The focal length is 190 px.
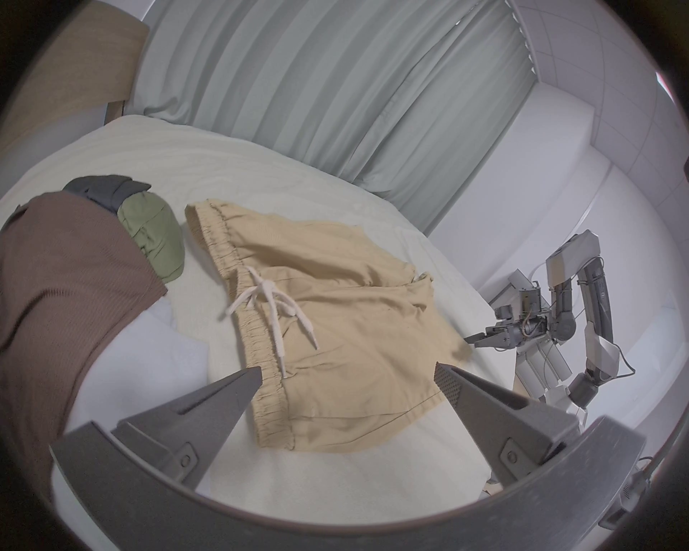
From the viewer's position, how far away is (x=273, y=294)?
0.200 meters

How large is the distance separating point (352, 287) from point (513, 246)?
2373 mm

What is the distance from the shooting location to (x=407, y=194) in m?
1.573

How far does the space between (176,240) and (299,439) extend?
25.1cm

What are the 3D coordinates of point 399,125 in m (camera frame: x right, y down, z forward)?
(0.391, -1.074, 1.073)

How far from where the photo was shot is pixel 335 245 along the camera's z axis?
1.210 feet

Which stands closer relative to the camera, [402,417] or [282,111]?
[402,417]

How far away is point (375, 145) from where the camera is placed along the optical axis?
110.9 cm

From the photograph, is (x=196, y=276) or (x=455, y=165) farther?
(x=455, y=165)

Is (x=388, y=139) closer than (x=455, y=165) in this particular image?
Yes

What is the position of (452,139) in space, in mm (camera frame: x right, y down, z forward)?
(935, -1187, 1242)

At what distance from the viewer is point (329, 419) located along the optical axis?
145mm

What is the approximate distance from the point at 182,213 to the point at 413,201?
180.8cm

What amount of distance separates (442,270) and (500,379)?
51.7 cm

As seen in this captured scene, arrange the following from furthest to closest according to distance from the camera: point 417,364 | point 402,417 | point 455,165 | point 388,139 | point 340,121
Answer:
point 455,165, point 388,139, point 340,121, point 417,364, point 402,417

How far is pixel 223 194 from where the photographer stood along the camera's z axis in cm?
32.6

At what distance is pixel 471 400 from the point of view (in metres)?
0.057

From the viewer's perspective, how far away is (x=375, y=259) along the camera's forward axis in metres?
0.449

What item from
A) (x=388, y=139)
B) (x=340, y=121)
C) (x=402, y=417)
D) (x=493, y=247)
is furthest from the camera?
(x=493, y=247)

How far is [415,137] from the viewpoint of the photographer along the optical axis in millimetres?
1155

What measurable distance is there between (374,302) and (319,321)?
4.32 inches

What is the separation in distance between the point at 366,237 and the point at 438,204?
1.668 metres

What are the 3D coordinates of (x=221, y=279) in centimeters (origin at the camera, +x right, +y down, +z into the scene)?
(-15.1, 0.4, 20.3)
